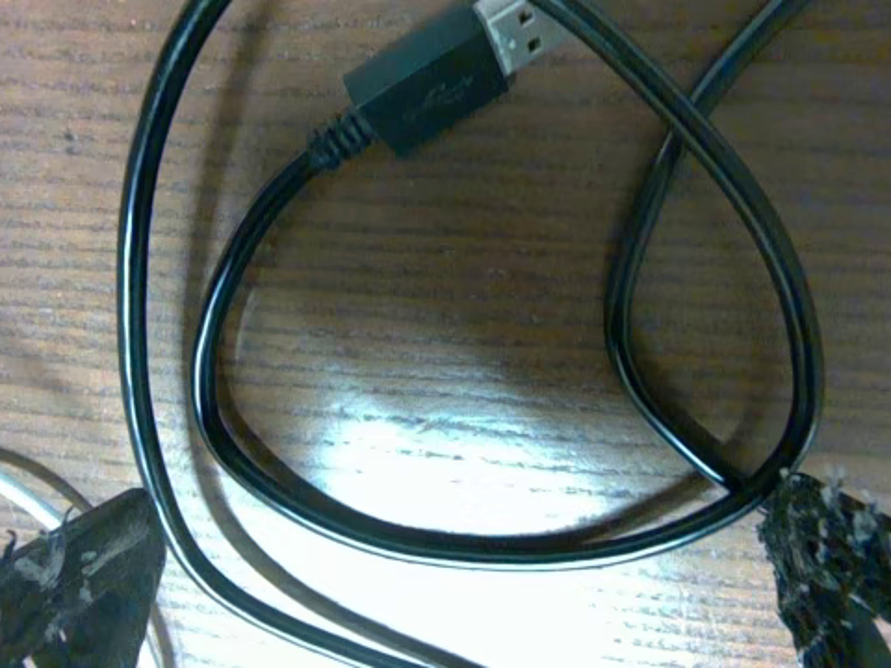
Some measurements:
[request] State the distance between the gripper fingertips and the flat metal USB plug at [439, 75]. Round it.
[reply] 7 centimetres
